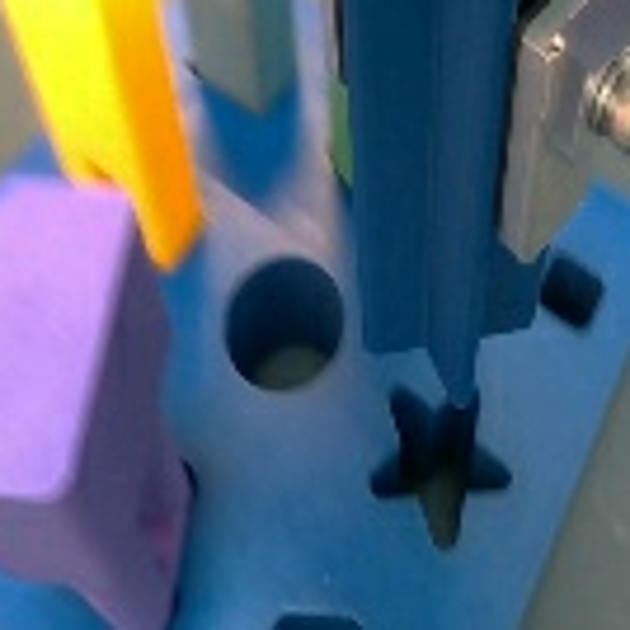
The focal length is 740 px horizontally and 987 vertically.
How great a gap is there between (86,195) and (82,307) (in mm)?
21

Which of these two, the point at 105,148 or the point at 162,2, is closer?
the point at 105,148

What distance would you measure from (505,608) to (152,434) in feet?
0.370

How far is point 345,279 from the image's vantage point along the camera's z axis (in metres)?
0.271

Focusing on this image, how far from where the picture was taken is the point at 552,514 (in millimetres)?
231

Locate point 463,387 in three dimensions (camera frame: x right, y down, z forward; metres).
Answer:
(0.033, 0.012, 0.163)

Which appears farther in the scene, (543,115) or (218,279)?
(218,279)

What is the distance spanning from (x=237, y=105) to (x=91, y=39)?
0.102 metres

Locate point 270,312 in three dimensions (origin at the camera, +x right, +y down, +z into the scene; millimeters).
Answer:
(-17, -1, 295)

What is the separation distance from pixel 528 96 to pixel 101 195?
0.095 meters

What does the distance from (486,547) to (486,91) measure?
0.143 meters

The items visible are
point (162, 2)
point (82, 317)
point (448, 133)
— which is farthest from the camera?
point (162, 2)

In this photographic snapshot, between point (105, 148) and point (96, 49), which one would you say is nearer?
point (96, 49)

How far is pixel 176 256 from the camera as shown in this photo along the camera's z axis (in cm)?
27.7

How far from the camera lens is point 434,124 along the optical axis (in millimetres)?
134

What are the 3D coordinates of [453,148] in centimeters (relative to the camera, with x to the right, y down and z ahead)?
(2.5, -2.3, 13.0)

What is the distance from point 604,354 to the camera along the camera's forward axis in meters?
0.253

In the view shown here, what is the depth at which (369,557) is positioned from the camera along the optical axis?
23.0cm

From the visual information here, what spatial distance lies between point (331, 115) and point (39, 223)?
138 mm

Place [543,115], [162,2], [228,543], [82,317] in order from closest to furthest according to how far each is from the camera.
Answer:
[543,115] → [82,317] → [228,543] → [162,2]

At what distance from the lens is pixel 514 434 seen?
243mm

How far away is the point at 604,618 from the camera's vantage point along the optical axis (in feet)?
0.867

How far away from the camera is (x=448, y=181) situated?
0.136 m
